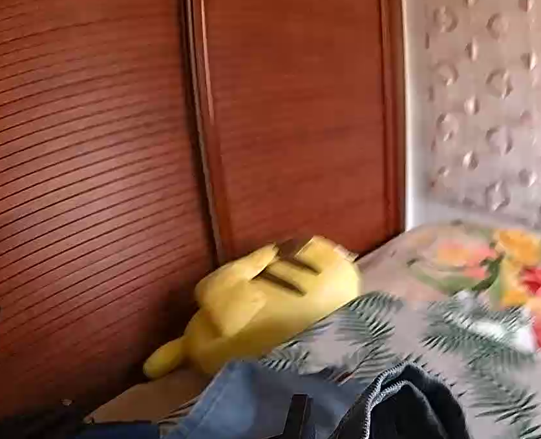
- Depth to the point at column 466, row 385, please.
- 0.39 metres
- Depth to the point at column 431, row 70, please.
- 1.88 metres
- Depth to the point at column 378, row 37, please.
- 1.09 metres
